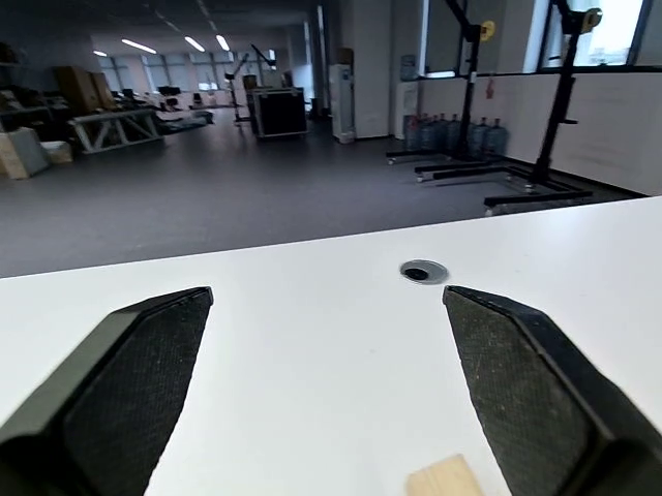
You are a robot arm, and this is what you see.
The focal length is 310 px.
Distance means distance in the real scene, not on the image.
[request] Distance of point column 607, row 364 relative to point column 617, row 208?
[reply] Around 0.407 metres
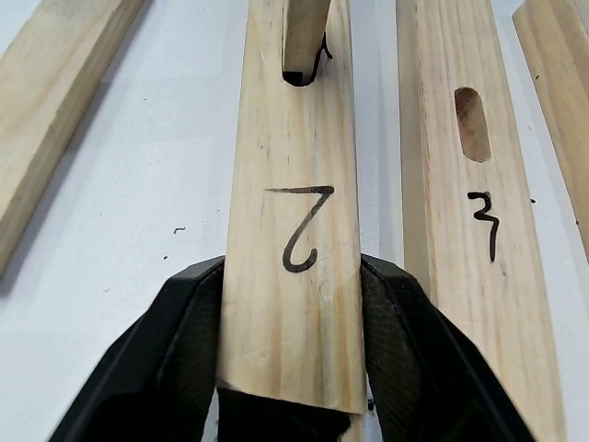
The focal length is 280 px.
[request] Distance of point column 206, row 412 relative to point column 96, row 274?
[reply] Around 0.068 metres
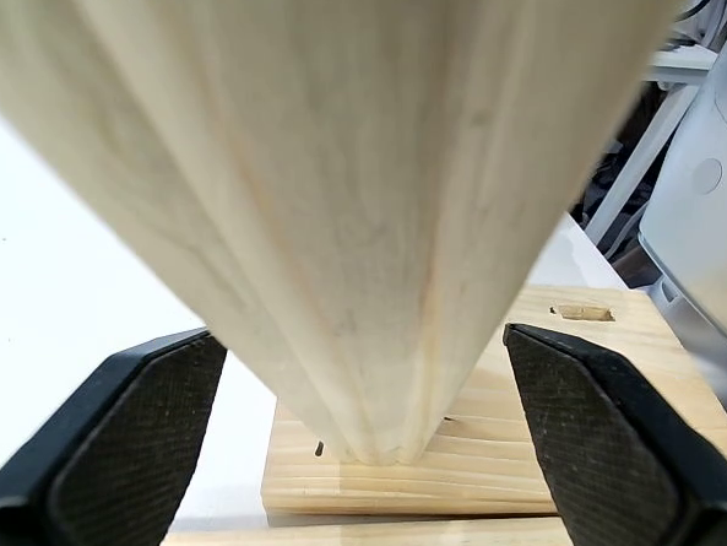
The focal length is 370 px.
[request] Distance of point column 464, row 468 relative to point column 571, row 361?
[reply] Around 0.102 metres
